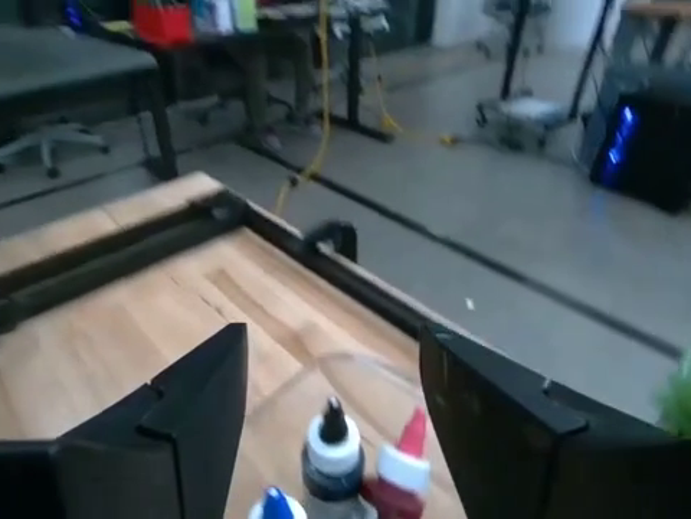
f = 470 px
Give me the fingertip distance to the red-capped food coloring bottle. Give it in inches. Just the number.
6.4
